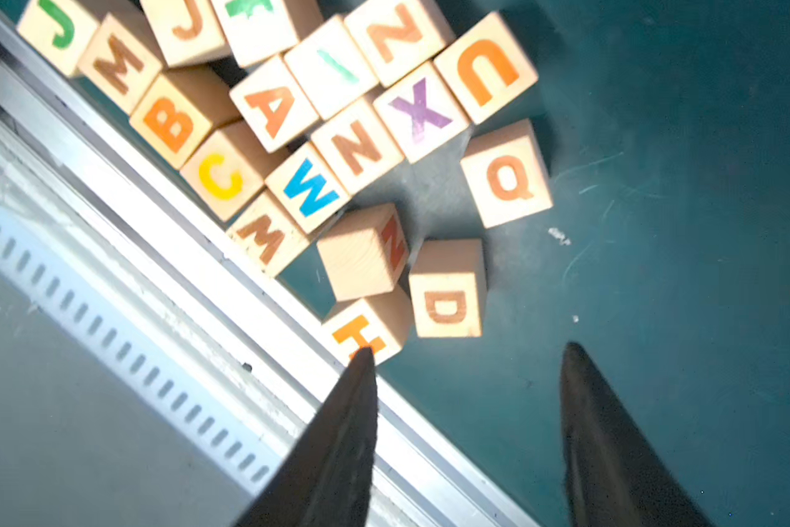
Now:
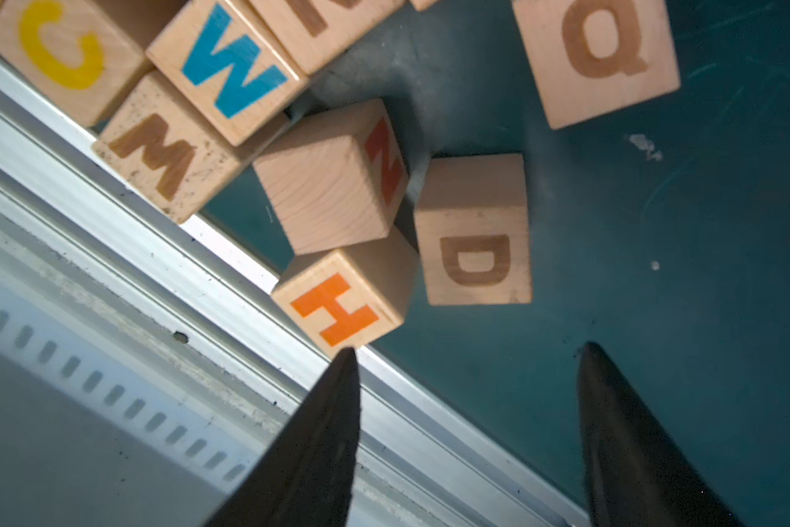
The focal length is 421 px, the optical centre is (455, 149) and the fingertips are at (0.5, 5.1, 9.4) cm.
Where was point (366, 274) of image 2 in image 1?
[379, 315]
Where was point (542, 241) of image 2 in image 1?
[498, 297]
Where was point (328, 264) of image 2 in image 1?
[356, 308]
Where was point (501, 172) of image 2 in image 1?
[465, 251]
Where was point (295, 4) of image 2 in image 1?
[347, 159]
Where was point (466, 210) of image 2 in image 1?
[438, 274]
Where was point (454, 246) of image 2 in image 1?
[432, 297]
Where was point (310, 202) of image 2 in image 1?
[347, 268]
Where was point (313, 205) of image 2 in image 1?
[349, 269]
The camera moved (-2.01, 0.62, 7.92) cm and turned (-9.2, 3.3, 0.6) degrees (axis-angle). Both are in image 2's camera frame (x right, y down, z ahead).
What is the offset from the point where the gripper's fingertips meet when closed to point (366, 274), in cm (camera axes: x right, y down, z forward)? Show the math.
Same point in image 1: (379, 315)
Lens distortion: small, but non-square pixels can throw off triangulation
Depth by eye ≈ 11.9 cm
Right of the camera ≈ -2.5 cm
Down from the camera ≈ 3.3 cm
From the fingertips = (right, down, depth) - fingertips = (-2.5, 3.3, 11.9) - (0.5, 5.1, 9.4) = (-3.0, -1.8, 2.5) cm
Between the fingers? no
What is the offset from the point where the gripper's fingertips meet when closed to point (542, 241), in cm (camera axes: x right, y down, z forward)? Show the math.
Same point in image 1: (498, 297)
Lens distortion: small
Corrected for the turn = (498, 297) rotated by (9.2, -3.3, -0.6) degrees = (473, 224)
Parallax in x = 473 - 542 = -69 px
Pixels from centre = 473 - 455 = 18 px
Depth = (focal length × move right - pixels from centre × move ahead) / parallax = (421 × (-2.01) - 18 × 7.92) / (-69) = (-846.21 - 142.56) / (-69) = -988.77 / (-69) = 14.3 cm
Right of the camera ≈ 3.0 cm
Down from the camera ≈ 2.9 cm
From the fingertips = (right, down, depth) - fingertips = (3.0, 2.9, 14.3) - (0.5, 5.1, 9.4) = (2.5, -2.2, 4.9) cm
Between the fingers? no
